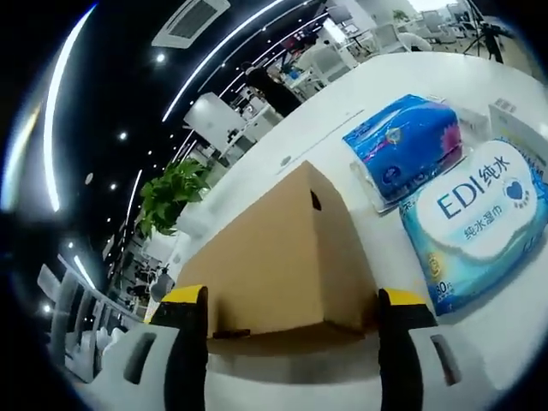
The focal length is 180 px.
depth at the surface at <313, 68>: 164.2 cm.
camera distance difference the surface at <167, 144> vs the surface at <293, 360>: 435.8 cm.
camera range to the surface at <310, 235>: 9.6 cm.
